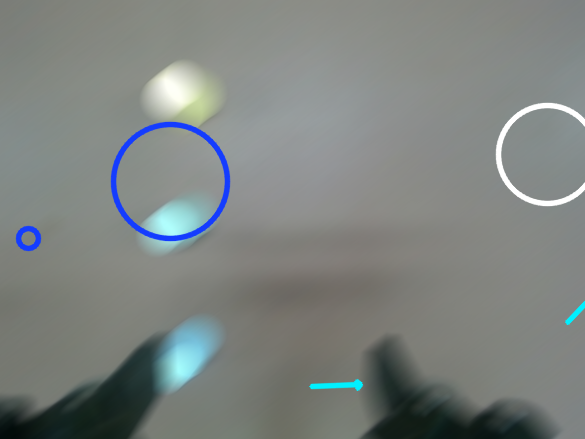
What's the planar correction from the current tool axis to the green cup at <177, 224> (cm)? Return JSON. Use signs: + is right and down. {"right_cm": -14.6, "down_cm": -1.7}
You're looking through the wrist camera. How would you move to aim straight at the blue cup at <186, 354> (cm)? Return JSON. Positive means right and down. {"right_cm": -14.3, "down_cm": 17.5}
